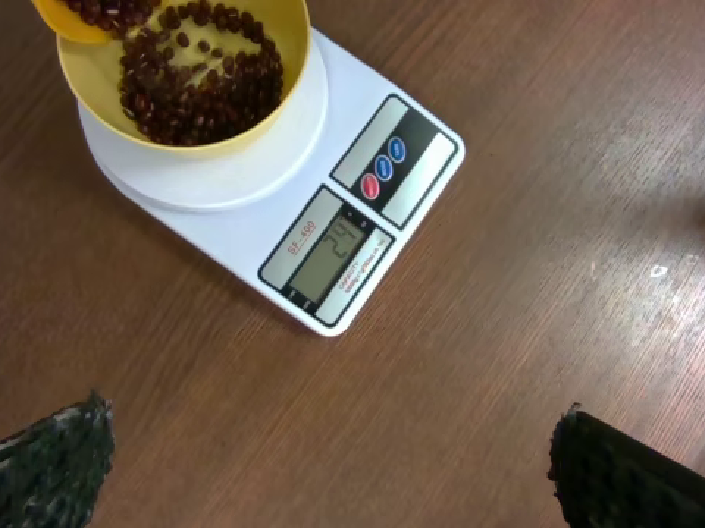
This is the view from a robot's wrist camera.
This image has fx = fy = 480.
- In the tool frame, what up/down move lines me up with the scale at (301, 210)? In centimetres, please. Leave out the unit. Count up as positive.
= -2.4
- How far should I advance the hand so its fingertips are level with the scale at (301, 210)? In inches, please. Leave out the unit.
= 7.8
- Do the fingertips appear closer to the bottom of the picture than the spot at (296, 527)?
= no
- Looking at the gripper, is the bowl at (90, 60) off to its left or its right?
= left
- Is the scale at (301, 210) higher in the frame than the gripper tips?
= yes
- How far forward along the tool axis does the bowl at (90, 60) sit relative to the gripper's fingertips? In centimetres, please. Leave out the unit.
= 17.8
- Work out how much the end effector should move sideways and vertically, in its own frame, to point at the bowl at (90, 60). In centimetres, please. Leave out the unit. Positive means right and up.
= -12.0, 6.0
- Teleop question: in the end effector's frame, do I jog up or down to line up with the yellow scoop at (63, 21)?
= up
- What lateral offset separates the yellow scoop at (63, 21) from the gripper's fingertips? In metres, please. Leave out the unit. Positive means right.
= -0.127
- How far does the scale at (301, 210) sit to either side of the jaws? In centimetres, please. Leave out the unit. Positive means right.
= -2.2
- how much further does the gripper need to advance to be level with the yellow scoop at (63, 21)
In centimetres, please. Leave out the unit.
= 17.4
